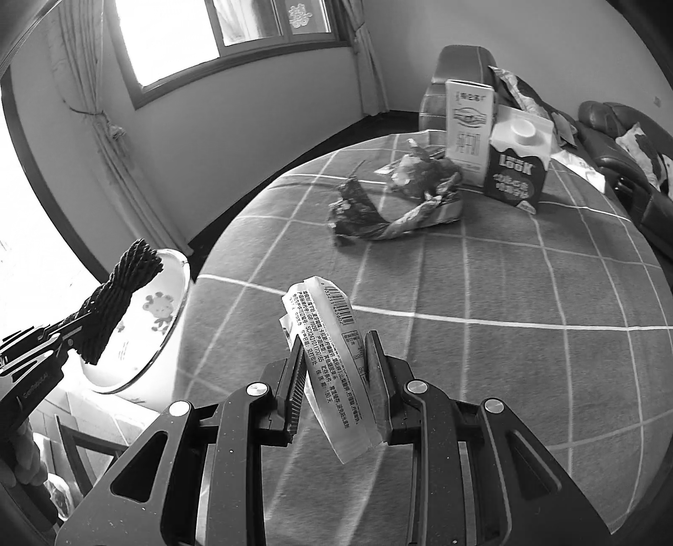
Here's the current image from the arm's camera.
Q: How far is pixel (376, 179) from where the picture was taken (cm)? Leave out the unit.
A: 31.4
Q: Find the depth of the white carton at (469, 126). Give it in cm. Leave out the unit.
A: 23.2
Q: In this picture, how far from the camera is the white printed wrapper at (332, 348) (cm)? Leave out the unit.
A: 11.0
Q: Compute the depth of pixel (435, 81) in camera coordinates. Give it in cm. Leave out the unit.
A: 89.5
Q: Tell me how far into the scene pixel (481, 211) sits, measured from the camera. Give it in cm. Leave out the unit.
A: 24.8
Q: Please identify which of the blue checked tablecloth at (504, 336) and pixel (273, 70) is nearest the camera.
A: blue checked tablecloth at (504, 336)
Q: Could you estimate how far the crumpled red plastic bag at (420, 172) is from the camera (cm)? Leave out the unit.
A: 24.5
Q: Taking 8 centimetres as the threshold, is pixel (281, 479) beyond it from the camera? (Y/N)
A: Y
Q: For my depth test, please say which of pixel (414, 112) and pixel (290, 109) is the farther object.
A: pixel (414, 112)
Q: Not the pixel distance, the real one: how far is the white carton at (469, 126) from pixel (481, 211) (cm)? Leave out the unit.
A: 10.2
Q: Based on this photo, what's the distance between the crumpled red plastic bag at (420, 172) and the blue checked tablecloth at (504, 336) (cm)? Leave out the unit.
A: 17.9
